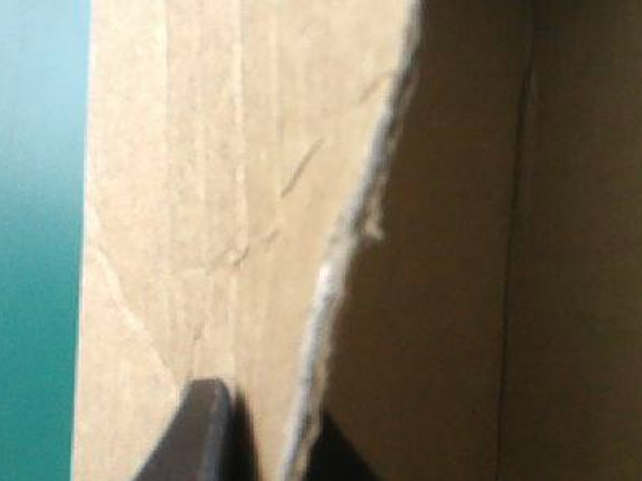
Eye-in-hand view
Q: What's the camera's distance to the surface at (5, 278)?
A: I'd say 0.417 metres.
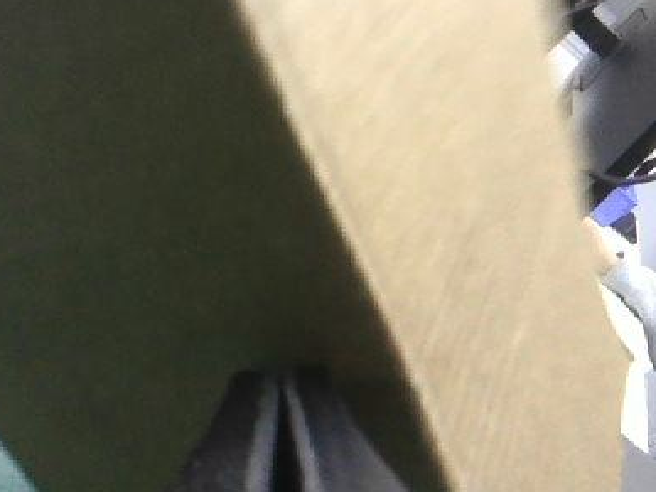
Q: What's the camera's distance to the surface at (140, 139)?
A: I'd say 0.108 metres.
